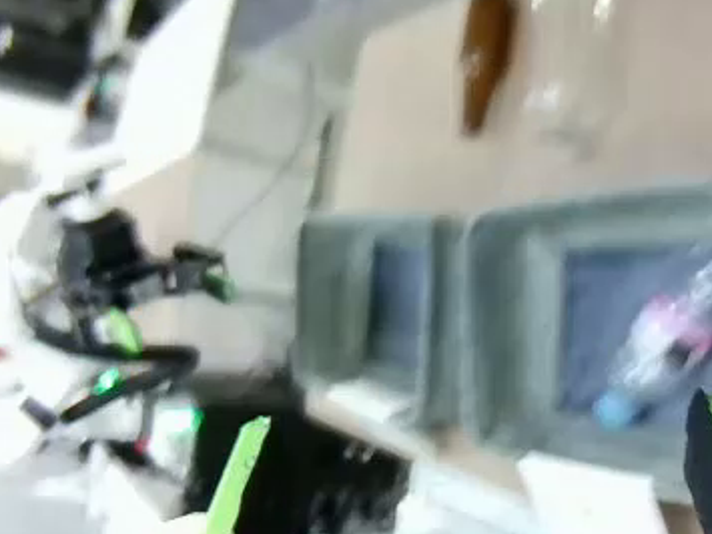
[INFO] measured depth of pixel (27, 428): 73.1 centimetres.
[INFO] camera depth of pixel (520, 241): 67.5 centimetres.
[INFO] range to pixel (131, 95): 278.8 centimetres.
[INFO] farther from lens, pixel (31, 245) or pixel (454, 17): Pixel (454, 17).
